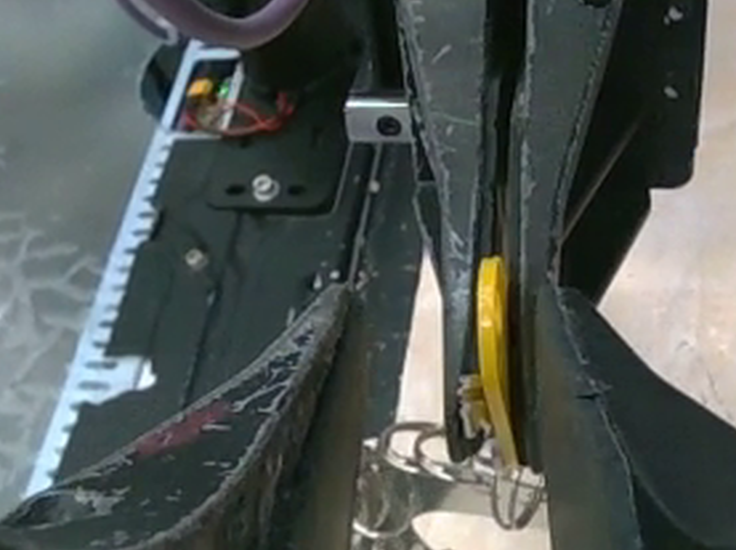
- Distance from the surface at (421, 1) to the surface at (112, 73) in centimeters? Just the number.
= 49.4
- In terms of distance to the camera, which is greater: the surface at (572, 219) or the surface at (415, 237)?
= surface at (415, 237)
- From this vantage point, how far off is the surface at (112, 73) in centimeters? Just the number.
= 63.5
